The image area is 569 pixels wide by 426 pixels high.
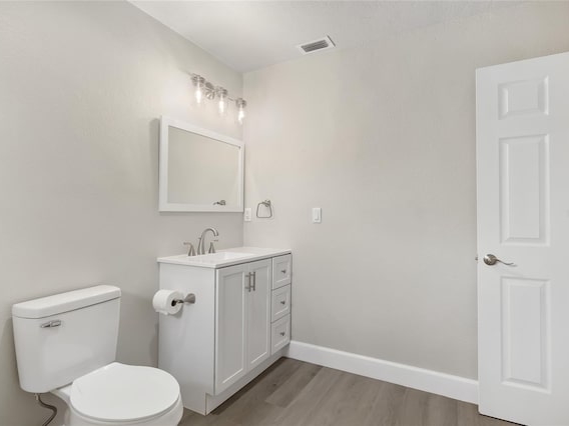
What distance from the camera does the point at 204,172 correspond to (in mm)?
2465

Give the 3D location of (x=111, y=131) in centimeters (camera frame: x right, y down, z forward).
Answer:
(-97, -46, 183)

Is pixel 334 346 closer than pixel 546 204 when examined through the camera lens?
No

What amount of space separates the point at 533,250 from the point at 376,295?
978 millimetres

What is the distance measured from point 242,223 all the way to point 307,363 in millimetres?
1254

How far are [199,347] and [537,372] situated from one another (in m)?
1.85

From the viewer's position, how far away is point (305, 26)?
7.21ft

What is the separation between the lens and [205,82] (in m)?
2.43

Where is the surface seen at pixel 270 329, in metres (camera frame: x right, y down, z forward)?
(-0.10, 0.85, 2.38)

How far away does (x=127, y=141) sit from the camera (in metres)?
1.92

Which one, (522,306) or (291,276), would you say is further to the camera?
(291,276)

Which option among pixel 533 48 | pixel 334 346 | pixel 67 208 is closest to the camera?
pixel 67 208

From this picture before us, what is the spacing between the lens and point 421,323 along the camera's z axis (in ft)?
7.24

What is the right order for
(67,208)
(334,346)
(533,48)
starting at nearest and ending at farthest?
(67,208) → (533,48) → (334,346)

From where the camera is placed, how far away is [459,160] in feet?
6.88

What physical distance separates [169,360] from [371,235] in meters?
1.58

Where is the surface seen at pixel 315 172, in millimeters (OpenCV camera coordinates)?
(240, -320, 2582)

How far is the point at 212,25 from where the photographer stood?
2175 mm

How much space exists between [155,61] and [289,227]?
1515mm

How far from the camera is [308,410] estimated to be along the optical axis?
192 centimetres

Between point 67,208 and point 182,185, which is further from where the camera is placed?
point 182,185

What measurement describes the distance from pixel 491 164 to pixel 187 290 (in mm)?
1913

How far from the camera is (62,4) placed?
1601 millimetres
